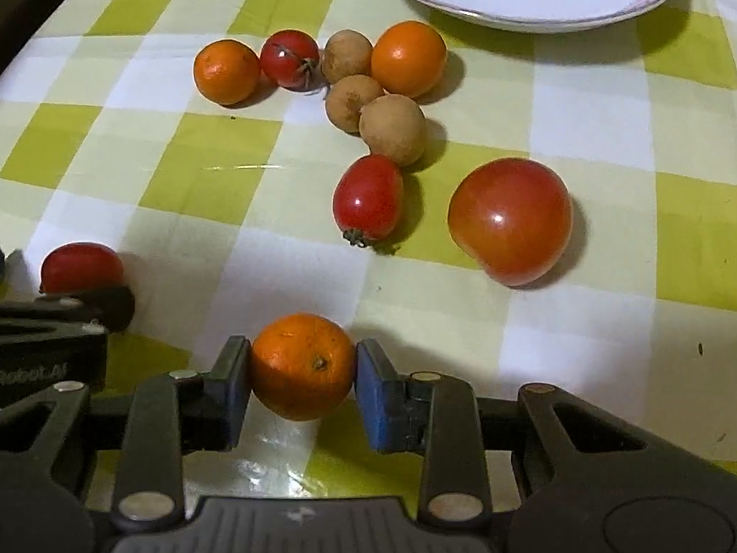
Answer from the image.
> If the photo were rotated 90 degrees clockwise, which would be further right: the small orange located at (x=303, y=374) or the cherry tomato located at (x=290, y=59)?
The cherry tomato.
> If this photo were mirrored top-to-bottom, would the small orange located at (x=303, y=374) appear on the left or right of the large round tomato located at (x=511, y=221)?
Left.
> To get the cherry tomato located at (x=290, y=59) sliding away from the large round tomato located at (x=511, y=221), which side of it do I hit, right or left, camera view?
Right.
> Scanning the photo from top to bottom, which of the small orange located at (x=303, y=374) or the cherry tomato located at (x=290, y=59) would you reach first?
The cherry tomato.
